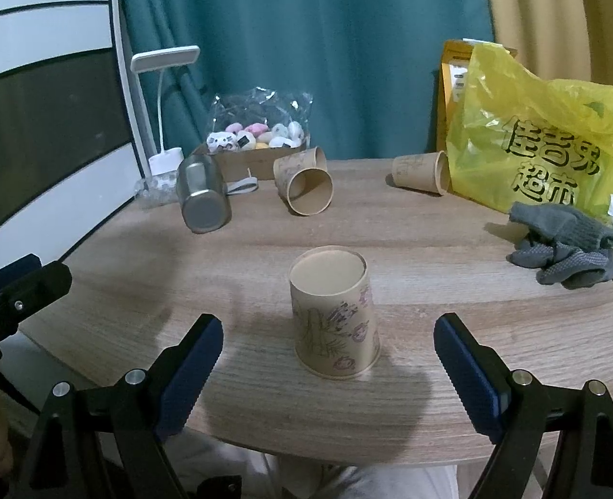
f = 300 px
The camera sees the paper cup at pixel (x=333, y=312) at a depth of 0.18 meters.
In this image, the depth of the point at (x=493, y=69) is roughly 0.30 meters.
The point at (x=257, y=408) and the point at (x=575, y=144) differ in depth, and the closer of them is the point at (x=257, y=408).
From the lens, the point at (x=306, y=46) is about 0.52 meters away.
